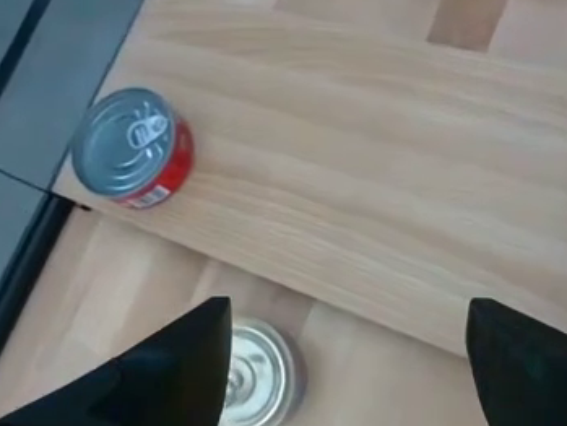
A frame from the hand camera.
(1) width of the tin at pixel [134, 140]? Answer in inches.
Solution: 3.5 inches
